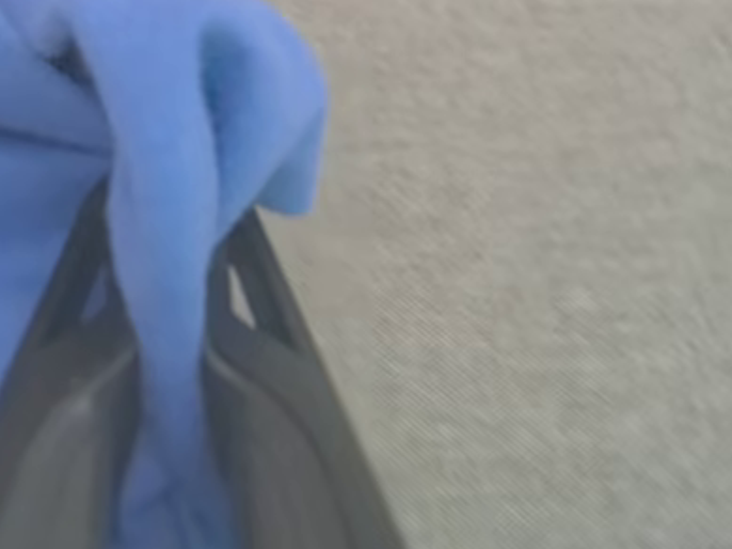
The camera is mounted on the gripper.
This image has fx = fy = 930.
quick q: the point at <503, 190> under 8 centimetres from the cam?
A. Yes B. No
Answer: B
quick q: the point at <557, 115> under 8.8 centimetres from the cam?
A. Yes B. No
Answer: B
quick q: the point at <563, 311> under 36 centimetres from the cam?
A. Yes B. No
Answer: A
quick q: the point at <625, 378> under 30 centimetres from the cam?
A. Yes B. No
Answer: A
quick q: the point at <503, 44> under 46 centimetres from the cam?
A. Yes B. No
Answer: A
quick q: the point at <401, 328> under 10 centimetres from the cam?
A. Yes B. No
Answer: B
